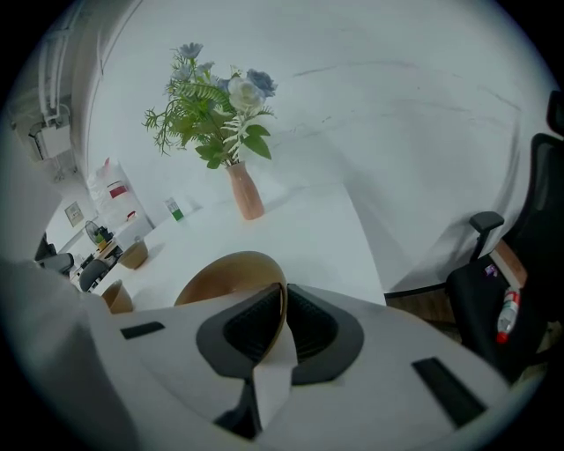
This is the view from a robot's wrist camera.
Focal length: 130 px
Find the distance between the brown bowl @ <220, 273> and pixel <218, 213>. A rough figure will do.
13 inches

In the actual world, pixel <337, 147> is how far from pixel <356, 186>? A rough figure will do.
5 inches

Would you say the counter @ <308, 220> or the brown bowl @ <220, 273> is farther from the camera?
the counter

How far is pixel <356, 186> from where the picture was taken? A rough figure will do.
14 inches

